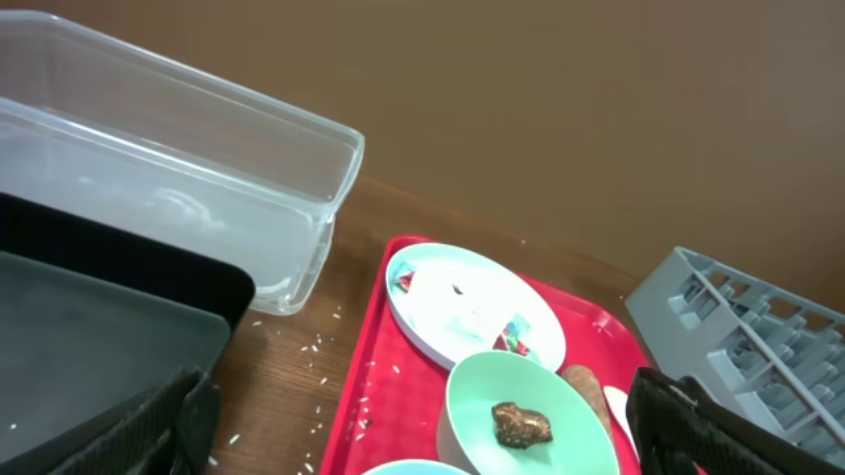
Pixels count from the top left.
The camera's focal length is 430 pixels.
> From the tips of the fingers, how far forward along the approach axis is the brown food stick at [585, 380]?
about 19.9 centimeters
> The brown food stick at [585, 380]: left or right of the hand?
right
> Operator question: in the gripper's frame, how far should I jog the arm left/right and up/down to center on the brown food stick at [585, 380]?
13.7 centimeters right / 19.2 centimeters down
